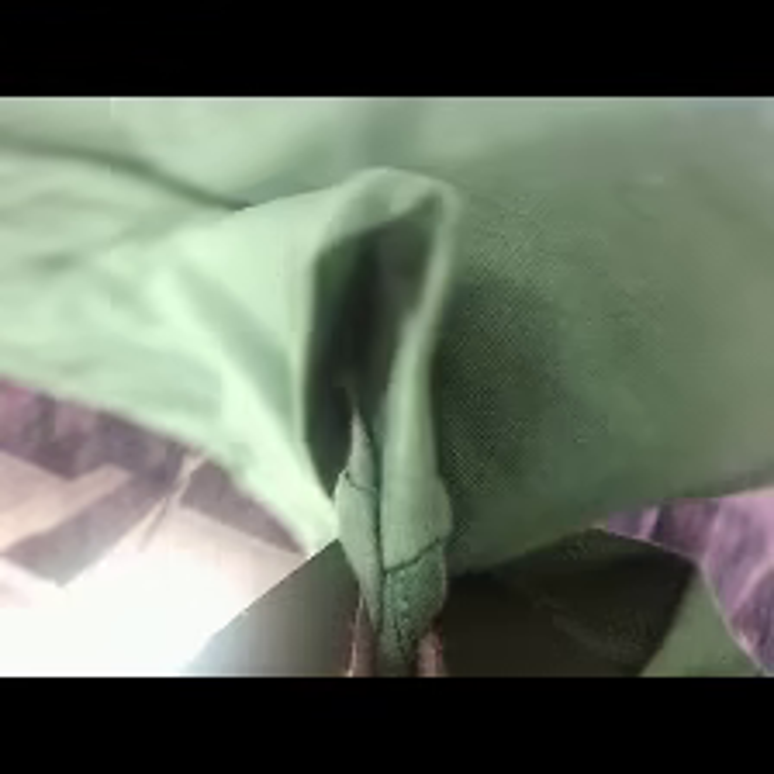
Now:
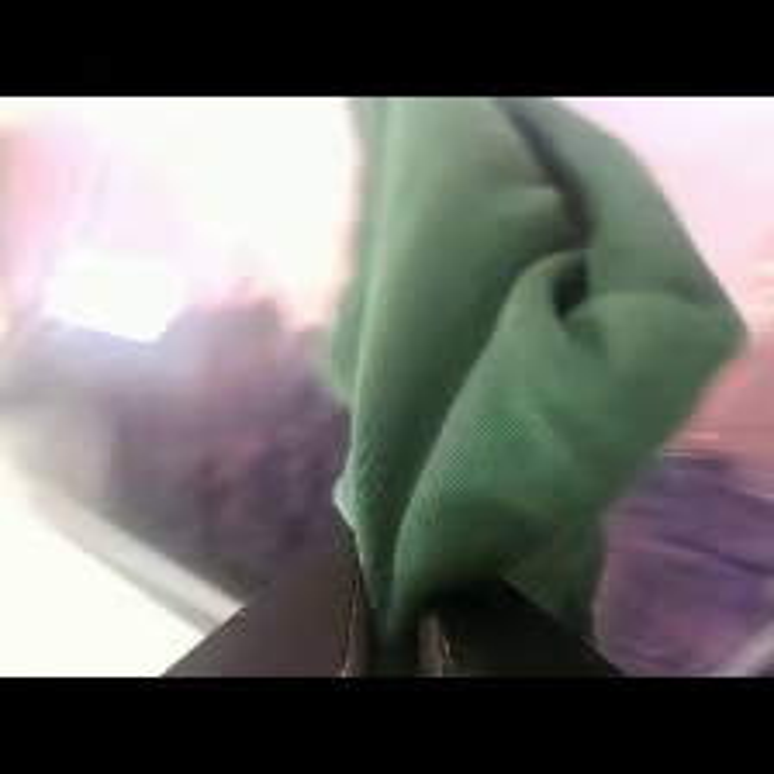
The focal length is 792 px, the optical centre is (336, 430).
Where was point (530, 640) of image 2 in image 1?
on the gripper
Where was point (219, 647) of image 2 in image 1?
on the gripper
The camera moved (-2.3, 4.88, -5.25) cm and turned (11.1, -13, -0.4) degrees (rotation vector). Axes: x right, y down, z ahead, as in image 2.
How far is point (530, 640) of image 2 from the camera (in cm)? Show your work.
Match in image 1: it moves with the camera, so can't triangulate
Estimated depth: about 10.8 cm
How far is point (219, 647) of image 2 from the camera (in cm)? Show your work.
Match in image 1: it moves with the camera, so can't triangulate
Estimated depth: about 10.7 cm
